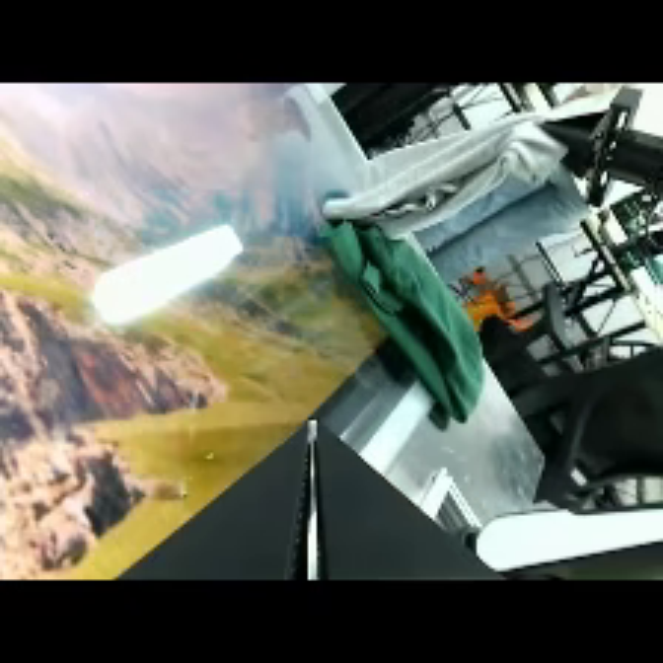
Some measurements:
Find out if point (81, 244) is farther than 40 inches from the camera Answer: No.
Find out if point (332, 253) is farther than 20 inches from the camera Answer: Yes.
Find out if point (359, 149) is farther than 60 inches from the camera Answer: No.
